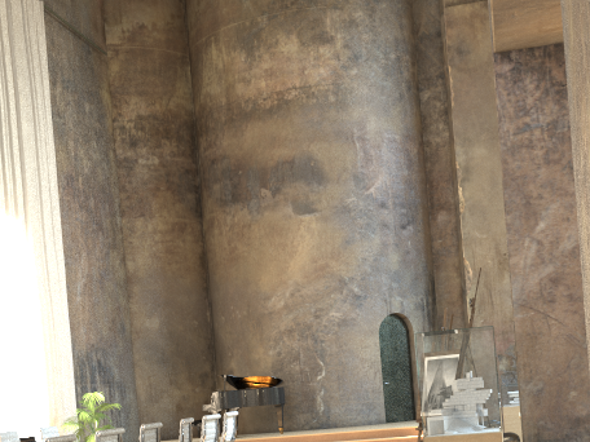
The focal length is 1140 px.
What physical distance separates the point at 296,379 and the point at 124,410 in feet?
12.1

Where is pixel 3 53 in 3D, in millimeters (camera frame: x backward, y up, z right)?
(-19453, 2779, -4890)

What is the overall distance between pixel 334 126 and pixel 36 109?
6.53 metres

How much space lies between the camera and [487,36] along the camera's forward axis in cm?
1721

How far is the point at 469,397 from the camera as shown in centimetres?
2663

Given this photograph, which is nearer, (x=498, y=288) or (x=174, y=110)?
(x=498, y=288)

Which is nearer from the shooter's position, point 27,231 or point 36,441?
point 36,441

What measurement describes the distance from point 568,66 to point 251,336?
21.2 meters

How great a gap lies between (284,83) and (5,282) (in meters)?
8.51

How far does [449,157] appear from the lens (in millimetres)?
25582

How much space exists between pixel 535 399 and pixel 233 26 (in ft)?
54.7

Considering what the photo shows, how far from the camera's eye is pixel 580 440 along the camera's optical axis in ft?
31.4

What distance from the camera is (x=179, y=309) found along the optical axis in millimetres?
25218

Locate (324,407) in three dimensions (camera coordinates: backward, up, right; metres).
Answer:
(-23.40, -3.84, 0.62)

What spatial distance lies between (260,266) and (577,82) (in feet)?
69.9

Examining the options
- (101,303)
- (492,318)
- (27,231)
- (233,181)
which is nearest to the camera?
(492,318)

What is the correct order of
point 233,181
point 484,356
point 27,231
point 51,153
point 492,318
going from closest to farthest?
point 492,318, point 27,231, point 51,153, point 233,181, point 484,356

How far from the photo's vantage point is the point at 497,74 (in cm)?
1009

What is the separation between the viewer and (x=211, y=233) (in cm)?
2549

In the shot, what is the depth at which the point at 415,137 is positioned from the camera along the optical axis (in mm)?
25376

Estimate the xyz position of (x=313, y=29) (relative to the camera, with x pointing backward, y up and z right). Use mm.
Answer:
(-24540, 3857, 341)

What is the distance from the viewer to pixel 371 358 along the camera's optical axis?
77.6 ft

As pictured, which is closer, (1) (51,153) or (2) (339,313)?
(1) (51,153)
